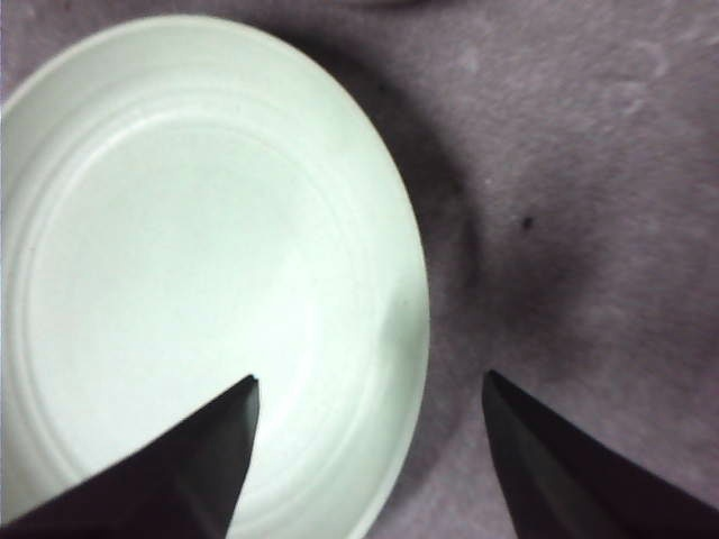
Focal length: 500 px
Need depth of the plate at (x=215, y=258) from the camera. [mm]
185 millimetres.
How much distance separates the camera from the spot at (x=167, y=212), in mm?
191 millimetres.
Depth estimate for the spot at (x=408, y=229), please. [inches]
5.7 inches.
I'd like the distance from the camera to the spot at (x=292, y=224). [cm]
17.6 centimetres.
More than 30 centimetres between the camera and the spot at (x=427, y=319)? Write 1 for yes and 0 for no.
0
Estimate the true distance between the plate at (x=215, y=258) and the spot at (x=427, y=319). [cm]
8.9 centimetres.
